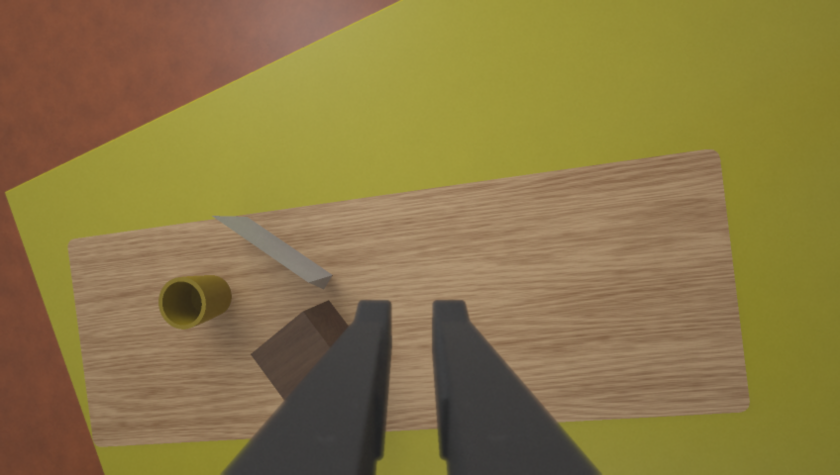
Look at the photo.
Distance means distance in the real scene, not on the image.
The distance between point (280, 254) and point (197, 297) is 4.2 inches.
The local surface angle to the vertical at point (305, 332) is 90 deg.
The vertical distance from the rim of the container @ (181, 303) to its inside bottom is 1.4 inches.
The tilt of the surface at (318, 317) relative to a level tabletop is 90 deg.
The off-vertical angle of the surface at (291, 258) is 0 deg.
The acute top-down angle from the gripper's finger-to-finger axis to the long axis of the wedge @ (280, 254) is 32 deg.
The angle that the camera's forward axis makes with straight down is 10 deg.
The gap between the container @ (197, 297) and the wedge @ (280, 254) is 1.8 inches.
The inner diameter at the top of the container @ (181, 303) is 1.4 inches.
